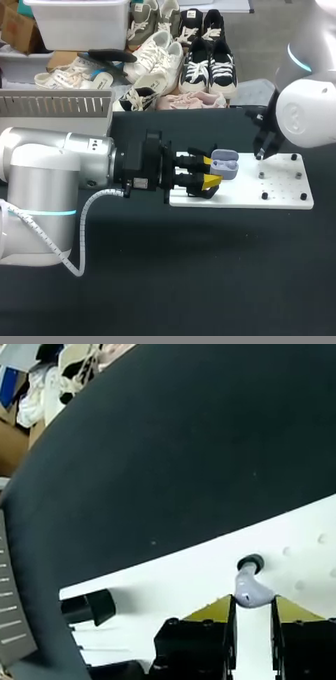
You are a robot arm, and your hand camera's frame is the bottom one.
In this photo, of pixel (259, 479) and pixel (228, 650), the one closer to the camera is pixel (228, 650).
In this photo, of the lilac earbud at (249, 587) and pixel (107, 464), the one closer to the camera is the lilac earbud at (249, 587).
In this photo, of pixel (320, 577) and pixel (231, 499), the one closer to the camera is pixel (320, 577).
